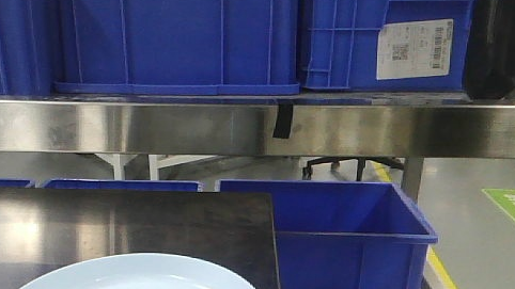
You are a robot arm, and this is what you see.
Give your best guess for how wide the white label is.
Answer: roughly 100 millimeters
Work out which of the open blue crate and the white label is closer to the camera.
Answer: the white label
